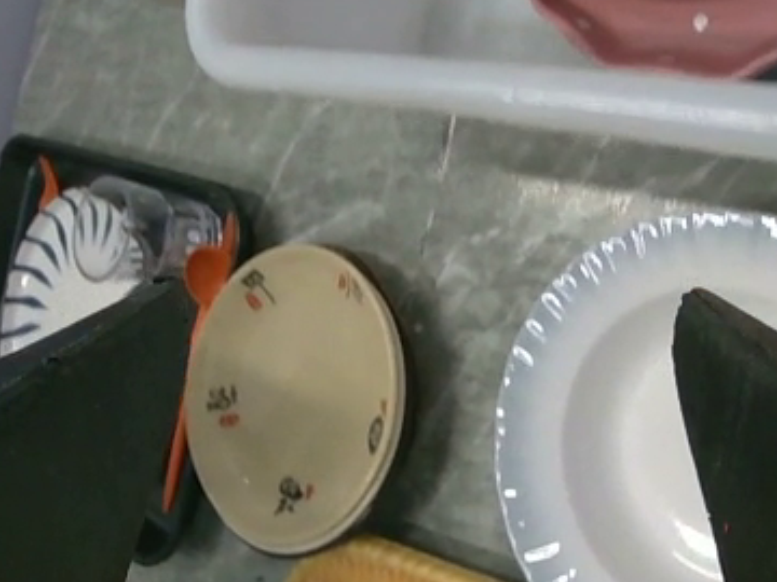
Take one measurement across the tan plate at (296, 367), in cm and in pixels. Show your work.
Real span ≈ 15.5 cm
Opposite edges: (295, 244), (295, 552)
Apparent span = 552 - 244 = 308 px
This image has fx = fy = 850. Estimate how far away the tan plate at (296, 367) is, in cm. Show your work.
Depth = focal length * real span / apparent span = 850 * 15.5 / 308 = 42.8 cm
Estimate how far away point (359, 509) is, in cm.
39.7
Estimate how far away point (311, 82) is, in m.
0.330
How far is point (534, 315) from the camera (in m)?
0.356
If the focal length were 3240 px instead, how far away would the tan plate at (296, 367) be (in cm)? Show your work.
Depth = focal length * real span / apparent span = 3240 * 15.5 / 308 = 163.1 cm
